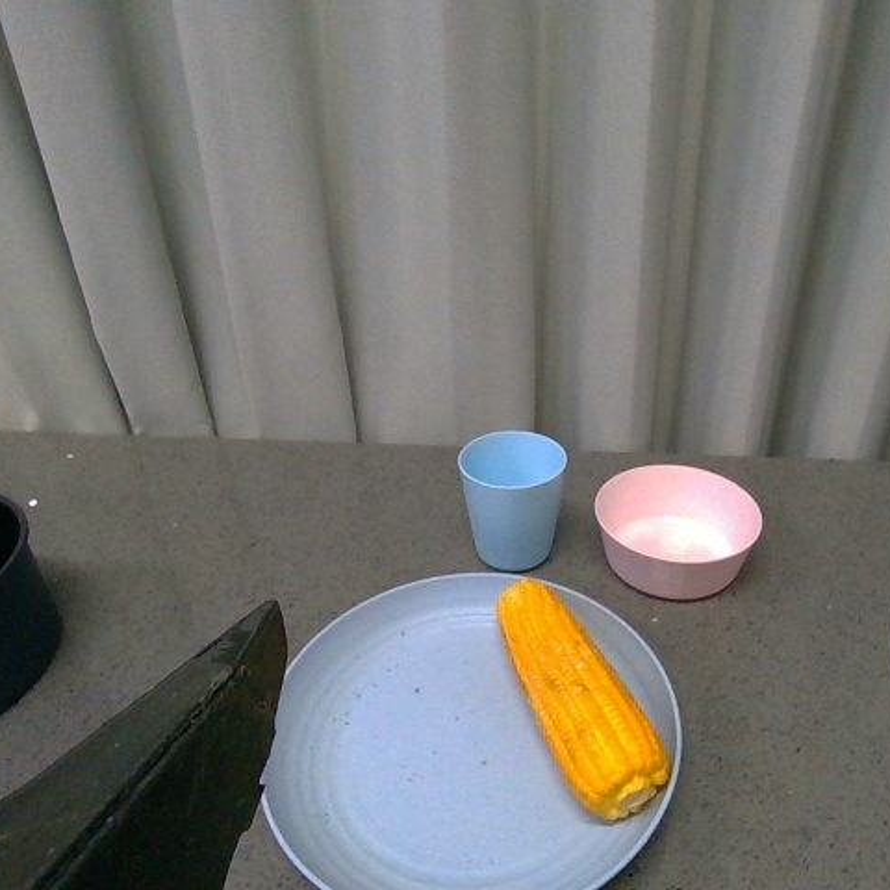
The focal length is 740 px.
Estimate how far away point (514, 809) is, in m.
0.379
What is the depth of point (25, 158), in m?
0.601
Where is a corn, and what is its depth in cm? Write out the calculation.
Position in the image: (581, 696)
Edge pixels: (536, 719), (617, 674)
Size in pixels = √((617 - 536)² + (719 - 674)²) = 93 px
Real size ≈ 4.9 cm
Depth = focal length × real size / size in pixels = 740 × 4.9 / 93 = 39.0 cm
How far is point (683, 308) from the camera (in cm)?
66.5
